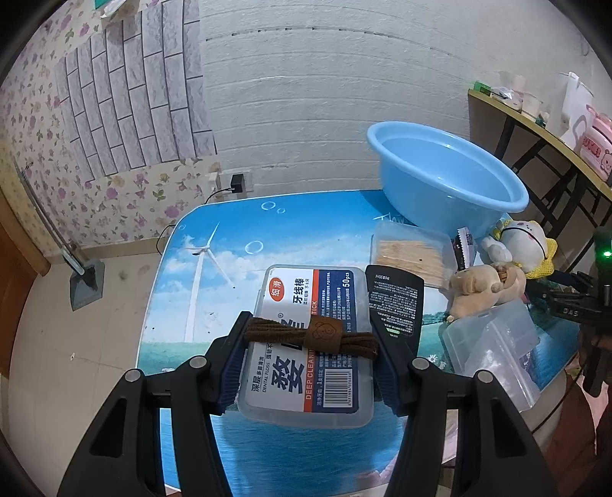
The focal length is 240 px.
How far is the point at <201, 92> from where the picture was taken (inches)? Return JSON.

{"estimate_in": 20.5}

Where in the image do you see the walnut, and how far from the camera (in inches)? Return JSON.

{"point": null, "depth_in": null}

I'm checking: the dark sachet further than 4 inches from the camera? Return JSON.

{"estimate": true}

